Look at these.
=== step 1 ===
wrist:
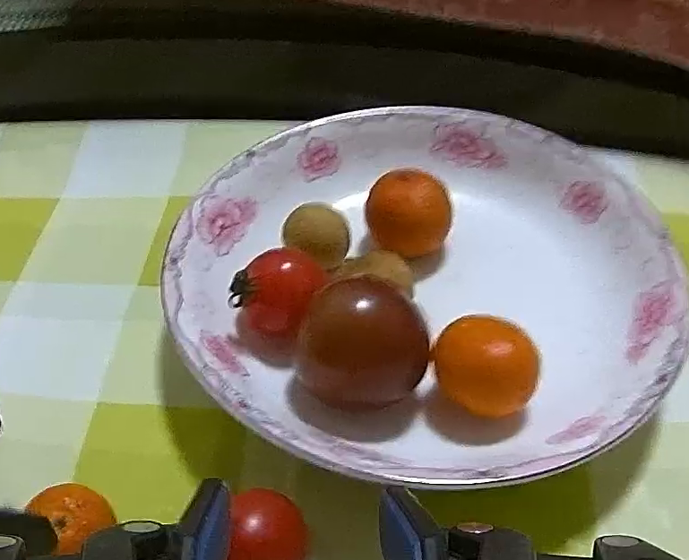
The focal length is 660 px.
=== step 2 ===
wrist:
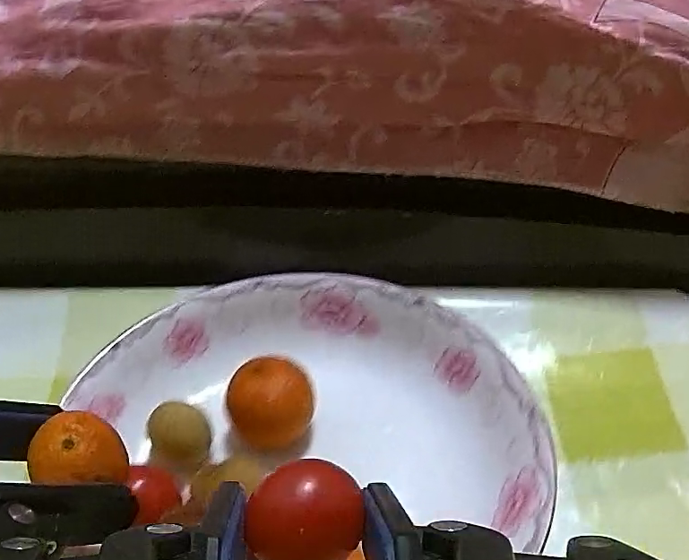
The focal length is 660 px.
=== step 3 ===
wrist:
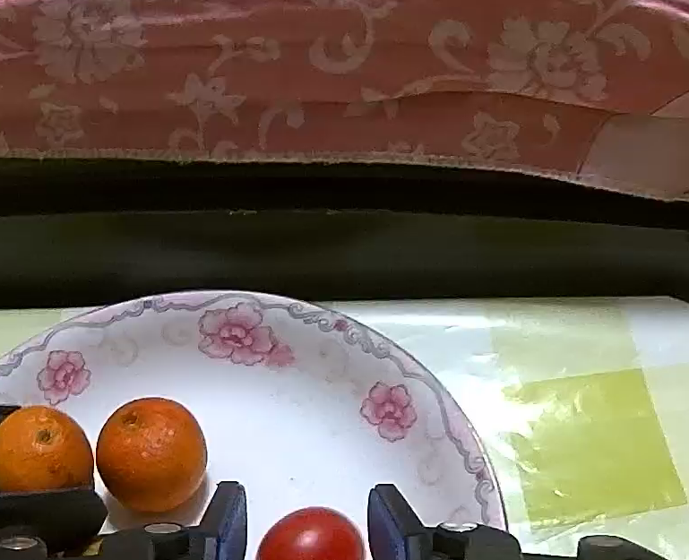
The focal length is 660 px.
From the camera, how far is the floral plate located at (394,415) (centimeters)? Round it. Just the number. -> 20
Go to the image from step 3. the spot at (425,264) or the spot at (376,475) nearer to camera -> spot at (376,475)
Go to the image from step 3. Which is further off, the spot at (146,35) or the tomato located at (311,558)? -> spot at (146,35)
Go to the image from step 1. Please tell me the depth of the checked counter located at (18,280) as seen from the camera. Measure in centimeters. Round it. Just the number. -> 26
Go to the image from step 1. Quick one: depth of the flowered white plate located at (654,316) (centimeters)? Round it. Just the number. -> 21
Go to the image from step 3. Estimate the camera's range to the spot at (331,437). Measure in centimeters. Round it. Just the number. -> 21
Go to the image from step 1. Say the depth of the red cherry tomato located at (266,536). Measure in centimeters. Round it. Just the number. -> 16
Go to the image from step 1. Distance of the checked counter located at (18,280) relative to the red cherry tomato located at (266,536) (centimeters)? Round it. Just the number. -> 17
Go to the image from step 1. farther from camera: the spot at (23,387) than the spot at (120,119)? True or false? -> false
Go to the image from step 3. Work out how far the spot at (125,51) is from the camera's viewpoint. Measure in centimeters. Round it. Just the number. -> 22
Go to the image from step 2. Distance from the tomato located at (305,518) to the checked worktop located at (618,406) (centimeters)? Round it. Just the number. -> 18
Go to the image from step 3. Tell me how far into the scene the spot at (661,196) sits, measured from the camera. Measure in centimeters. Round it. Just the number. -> 23
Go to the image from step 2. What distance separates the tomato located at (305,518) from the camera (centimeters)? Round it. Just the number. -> 13
